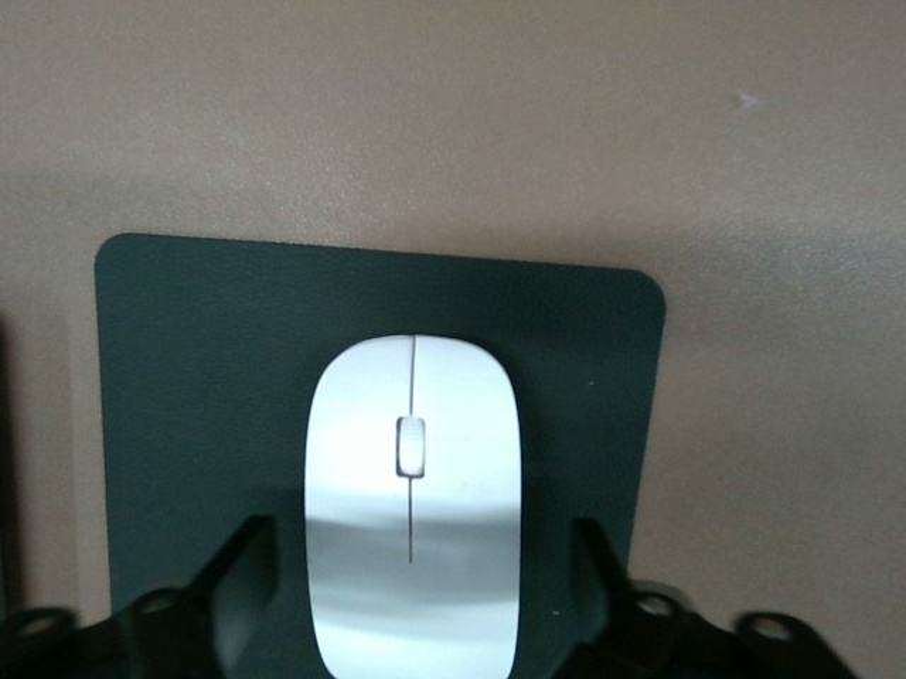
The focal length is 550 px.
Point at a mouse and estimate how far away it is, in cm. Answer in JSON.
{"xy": [414, 449], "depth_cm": 14.2}
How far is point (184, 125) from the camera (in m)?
0.15
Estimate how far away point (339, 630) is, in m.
0.15
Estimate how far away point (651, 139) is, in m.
0.15
